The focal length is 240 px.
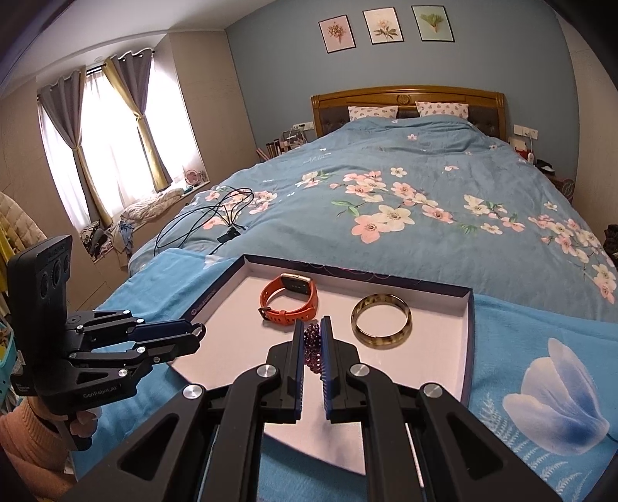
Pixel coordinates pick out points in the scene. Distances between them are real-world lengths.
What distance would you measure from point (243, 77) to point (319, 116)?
1.182 meters

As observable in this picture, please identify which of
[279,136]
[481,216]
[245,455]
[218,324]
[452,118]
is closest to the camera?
[245,455]

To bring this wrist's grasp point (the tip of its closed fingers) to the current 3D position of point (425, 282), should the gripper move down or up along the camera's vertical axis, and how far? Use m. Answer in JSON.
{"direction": "up", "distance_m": 0.021}

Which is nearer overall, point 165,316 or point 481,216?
point 165,316

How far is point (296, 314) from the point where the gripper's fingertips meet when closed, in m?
0.116

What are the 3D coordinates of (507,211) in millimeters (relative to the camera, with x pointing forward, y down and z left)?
(511, -168, -589)

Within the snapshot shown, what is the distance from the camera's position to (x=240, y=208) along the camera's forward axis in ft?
2.919

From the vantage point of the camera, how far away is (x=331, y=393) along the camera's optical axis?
71mm

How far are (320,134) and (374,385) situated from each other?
2467 millimetres

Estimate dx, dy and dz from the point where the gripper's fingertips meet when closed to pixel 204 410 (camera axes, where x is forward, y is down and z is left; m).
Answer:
(-0.070, 0.009, 0.035)

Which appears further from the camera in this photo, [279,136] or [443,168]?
[279,136]

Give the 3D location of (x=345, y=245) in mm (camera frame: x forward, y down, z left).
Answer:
(463, -44, -68)

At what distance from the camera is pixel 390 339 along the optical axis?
0.205 meters

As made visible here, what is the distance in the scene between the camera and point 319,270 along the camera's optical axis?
0.283m

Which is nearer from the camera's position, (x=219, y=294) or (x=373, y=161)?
(x=219, y=294)

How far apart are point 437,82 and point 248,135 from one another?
2187 millimetres

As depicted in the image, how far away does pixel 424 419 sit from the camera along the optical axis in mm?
55

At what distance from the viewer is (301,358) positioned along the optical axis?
0.090 metres

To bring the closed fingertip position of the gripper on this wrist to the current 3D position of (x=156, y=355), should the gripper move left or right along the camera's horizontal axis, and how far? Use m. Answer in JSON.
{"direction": "left", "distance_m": 0.116}

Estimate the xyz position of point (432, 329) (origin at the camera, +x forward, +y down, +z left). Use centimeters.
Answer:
(20.9, 6.2, -12.2)

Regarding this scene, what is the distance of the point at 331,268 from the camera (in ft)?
0.900

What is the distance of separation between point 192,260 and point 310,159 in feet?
2.758

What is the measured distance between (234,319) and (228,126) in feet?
8.945

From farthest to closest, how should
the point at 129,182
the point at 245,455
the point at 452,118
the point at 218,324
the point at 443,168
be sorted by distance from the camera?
1. the point at 129,182
2. the point at 452,118
3. the point at 443,168
4. the point at 218,324
5. the point at 245,455

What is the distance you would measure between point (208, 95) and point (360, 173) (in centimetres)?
230.4

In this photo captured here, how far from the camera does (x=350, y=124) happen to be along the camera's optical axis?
5.453 ft

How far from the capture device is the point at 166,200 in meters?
1.895
